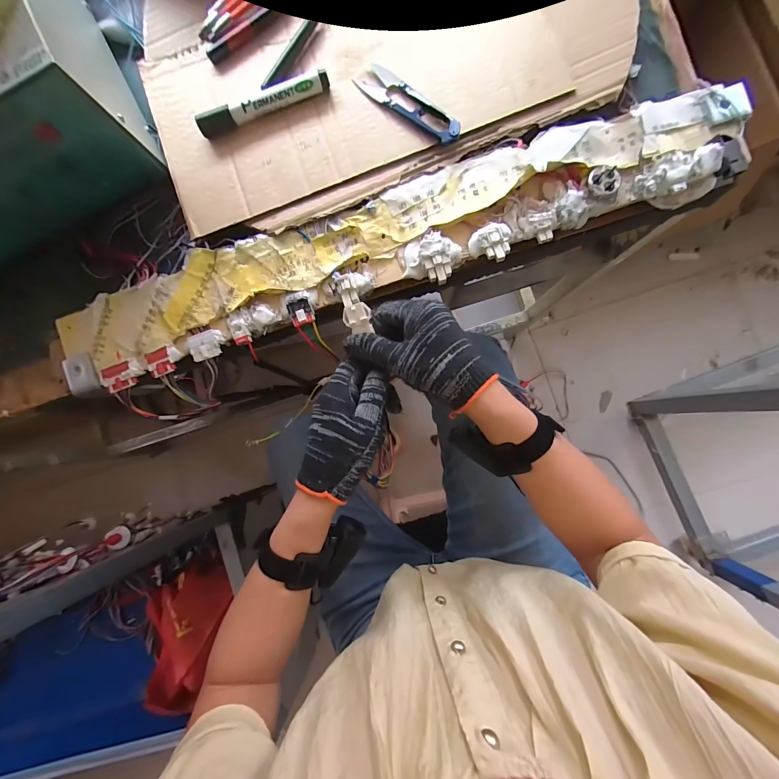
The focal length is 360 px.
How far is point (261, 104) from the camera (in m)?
0.331
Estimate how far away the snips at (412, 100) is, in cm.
32.9
